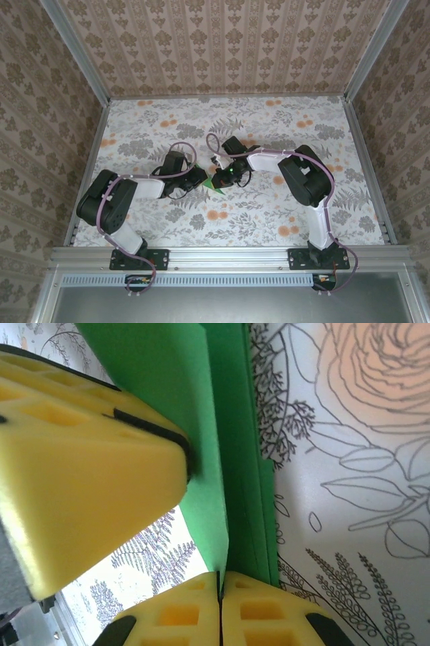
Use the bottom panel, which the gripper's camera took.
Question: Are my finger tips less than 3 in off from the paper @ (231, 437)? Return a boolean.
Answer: True

